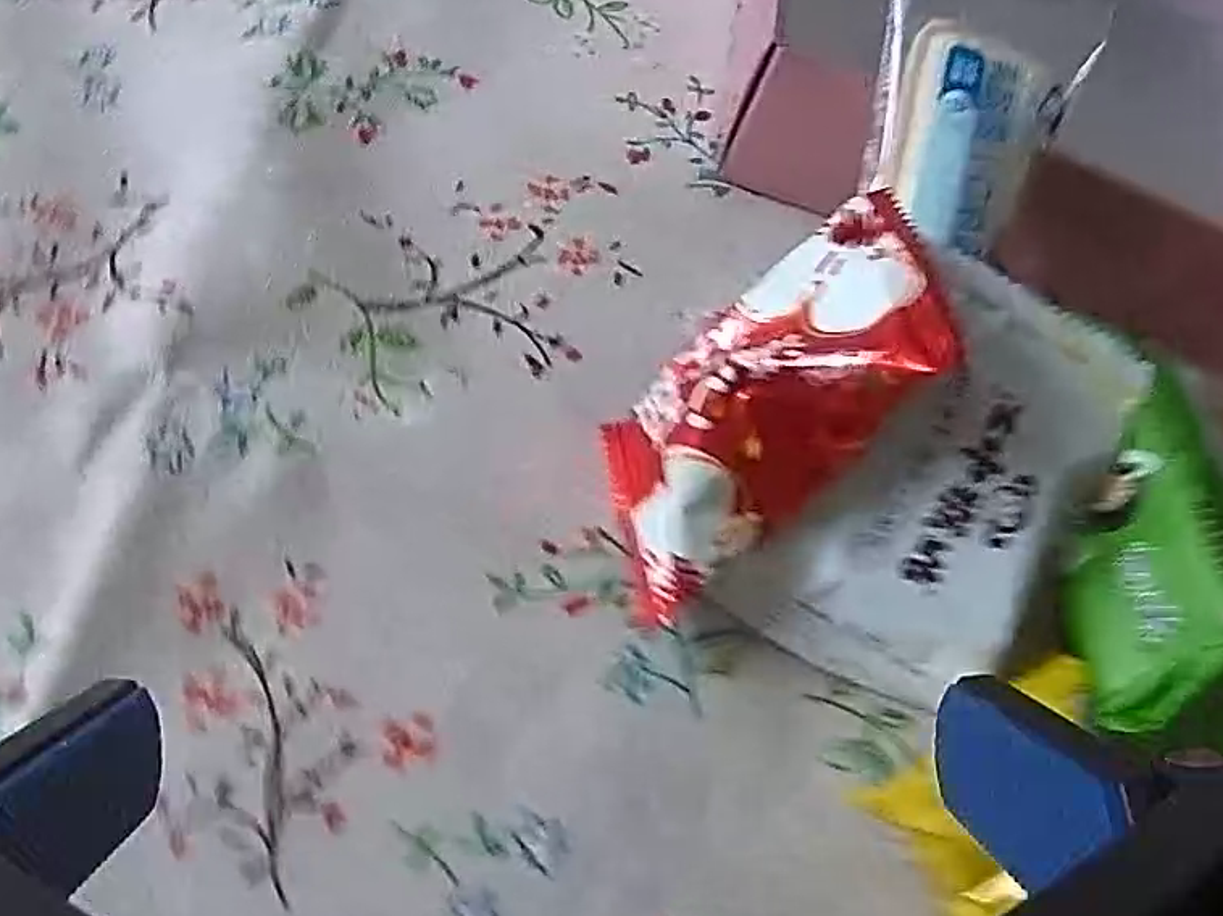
Q: On the screen, to get to the red packet @ (784, 386), which vertical direction does the cloth @ (149, 241) need to take?
A: Down.
Q: To place the pink box @ (1162, 204) at the white packet @ (901, 582), would a person move it down or up in the picture?
A: Down.
Q: left or right: which way does the cloth @ (149, 241) go to reach the pink box @ (1162, 204)?
A: Right.
Q: If the gripper fingers can only open to 7cm, is the red packet @ (784, 386) narrow enough to fit between them? Answer yes or no.
A: Yes.
Q: For the white packet @ (901, 582) to end up at the cloth @ (149, 241), does it shift right or left?
A: Left.
Q: Which way across the photo must the red packet @ (784, 386) be dragged so that it reaches the cloth @ (149, 241)? Answer right or left.
A: Left.
